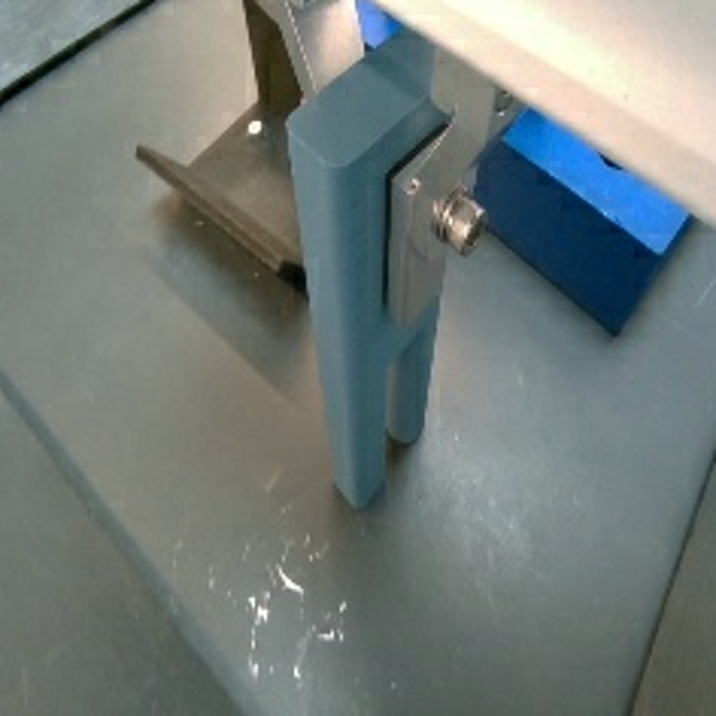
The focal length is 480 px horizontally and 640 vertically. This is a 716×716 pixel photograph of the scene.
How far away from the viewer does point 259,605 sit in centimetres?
20.6

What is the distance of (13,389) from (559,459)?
11.40 inches

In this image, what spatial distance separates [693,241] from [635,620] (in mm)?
184

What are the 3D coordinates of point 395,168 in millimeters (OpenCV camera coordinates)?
(9, -35, 116)

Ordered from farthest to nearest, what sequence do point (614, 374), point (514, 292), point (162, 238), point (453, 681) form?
point (162, 238)
point (514, 292)
point (614, 374)
point (453, 681)

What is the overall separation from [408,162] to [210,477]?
0.164 m

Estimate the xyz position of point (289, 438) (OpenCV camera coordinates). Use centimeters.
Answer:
(-3.4, 3.0, 24.0)

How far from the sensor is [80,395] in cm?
25.4

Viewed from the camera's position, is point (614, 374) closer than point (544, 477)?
No

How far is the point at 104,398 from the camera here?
0.253 metres

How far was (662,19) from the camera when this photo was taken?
0.060 metres

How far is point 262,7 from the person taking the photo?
0.964 ft

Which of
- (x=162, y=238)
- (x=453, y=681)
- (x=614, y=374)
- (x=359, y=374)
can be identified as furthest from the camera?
(x=162, y=238)

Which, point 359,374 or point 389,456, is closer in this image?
point 359,374

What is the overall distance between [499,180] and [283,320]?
0.448ft

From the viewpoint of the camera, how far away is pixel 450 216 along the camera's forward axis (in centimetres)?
11.5

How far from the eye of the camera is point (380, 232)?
124mm

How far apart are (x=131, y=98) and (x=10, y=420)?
8.63 inches

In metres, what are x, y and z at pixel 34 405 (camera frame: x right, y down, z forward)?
(-0.174, 0.019, 0.253)

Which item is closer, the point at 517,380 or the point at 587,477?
the point at 587,477

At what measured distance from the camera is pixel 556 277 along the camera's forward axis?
27.0cm

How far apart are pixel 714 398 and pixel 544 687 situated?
146mm

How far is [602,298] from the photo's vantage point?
0.253 m
